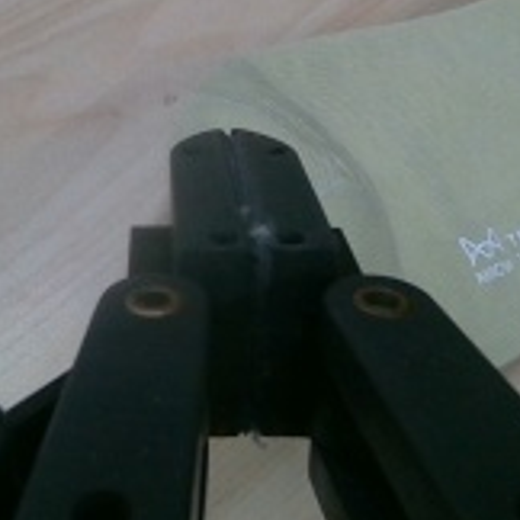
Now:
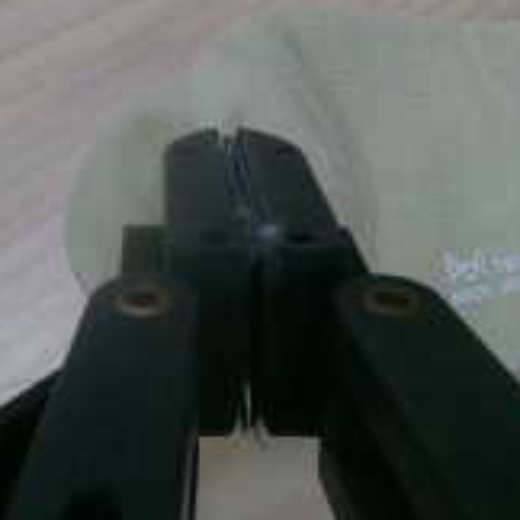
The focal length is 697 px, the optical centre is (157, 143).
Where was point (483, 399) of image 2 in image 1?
on the gripper
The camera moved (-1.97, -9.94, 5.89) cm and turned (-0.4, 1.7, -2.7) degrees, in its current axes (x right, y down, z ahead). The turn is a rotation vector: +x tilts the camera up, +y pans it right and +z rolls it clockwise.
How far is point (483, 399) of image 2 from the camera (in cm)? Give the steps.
In image 1: it moves with the camera, so can't triangulate
Depth by eye ~ 5.8 cm
